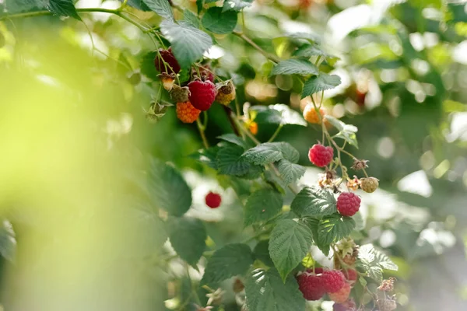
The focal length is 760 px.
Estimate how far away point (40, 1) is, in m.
0.56
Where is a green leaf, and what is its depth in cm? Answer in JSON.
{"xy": [289, 245], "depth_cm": 56.3}
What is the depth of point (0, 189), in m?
0.63
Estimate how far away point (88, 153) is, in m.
0.74
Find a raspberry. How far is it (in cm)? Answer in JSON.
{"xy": [201, 94], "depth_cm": 56.9}
